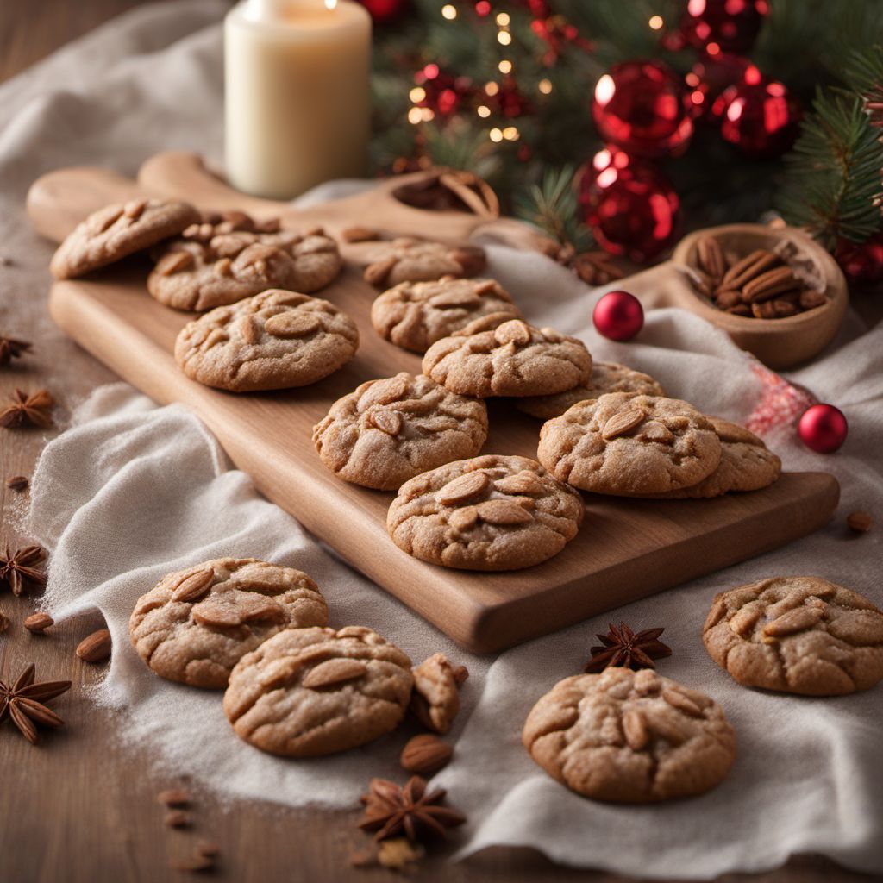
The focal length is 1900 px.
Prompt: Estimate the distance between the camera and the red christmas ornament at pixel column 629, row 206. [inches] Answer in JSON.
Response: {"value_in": 38.8}

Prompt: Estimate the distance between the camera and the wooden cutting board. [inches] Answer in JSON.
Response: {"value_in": 29.6}

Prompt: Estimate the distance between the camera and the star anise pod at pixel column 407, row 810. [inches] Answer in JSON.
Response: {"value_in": 25.0}

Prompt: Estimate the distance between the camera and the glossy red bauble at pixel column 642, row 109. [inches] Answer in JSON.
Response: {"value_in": 38.3}

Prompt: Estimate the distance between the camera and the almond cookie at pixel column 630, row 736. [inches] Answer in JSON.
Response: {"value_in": 25.5}

